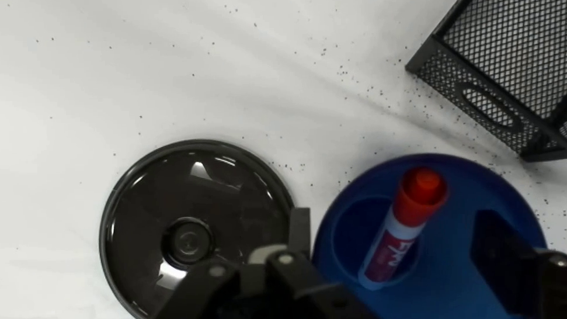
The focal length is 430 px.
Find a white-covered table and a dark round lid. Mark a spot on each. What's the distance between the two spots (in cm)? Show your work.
White-covered table: pixel (49, 183), depth ≈ 26.5 cm
Dark round lid: pixel (142, 231), depth ≈ 25.9 cm
Gap across the image ≈ 6.6 cm
Depth gap = 26.5 - 25.9 = 0.6 cm
Total distance = √(gap across the image² + depth gap²) = √(6.6² + 0.6²) = 6.6 cm
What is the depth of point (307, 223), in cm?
14.7
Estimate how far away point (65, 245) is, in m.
0.264
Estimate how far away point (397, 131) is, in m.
0.267
